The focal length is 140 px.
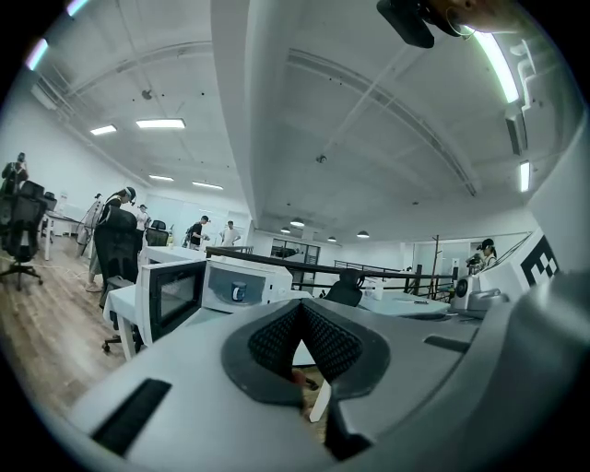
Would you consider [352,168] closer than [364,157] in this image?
No

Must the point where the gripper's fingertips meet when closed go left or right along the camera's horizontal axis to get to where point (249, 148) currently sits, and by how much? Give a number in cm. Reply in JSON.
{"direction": "left", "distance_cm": 55.0}

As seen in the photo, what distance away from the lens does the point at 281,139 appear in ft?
9.147

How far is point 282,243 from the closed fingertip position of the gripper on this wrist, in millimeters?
6626

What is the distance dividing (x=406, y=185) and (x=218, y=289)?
4904 mm

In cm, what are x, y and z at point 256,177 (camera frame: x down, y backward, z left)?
(-111.8, -263.7, 79.3)

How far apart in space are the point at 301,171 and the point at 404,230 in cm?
498.7

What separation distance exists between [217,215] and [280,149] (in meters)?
3.667

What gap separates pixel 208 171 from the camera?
461.6 cm

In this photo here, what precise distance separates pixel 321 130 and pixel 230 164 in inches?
126.14

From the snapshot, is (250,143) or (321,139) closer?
(250,143)

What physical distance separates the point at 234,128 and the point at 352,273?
1.684 meters

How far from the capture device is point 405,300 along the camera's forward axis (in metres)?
1.210

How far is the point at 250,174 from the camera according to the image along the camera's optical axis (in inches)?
78.46

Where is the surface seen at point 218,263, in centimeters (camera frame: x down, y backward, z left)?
(14.0, -58.3, 35.4)

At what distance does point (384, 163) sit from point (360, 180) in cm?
93.9

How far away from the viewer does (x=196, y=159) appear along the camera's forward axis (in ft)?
12.650

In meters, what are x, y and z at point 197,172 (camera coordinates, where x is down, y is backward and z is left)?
(-2.426, -4.672, 3.969)

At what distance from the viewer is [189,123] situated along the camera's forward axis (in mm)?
2314

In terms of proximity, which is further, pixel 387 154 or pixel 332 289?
pixel 387 154

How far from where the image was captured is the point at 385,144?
233.2 cm

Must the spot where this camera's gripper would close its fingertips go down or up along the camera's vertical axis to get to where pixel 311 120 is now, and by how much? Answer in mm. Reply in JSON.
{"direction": "up", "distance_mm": 2170}

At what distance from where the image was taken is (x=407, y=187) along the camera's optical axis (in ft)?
11.348

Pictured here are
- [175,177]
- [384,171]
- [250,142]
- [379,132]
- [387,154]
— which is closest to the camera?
[250,142]

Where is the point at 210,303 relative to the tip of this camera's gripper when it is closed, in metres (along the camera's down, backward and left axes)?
(0.303, -0.478, 0.436)

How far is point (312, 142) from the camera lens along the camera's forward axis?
274.5cm

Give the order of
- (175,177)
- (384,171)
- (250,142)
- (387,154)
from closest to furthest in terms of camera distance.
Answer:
(250,142) → (387,154) → (384,171) → (175,177)
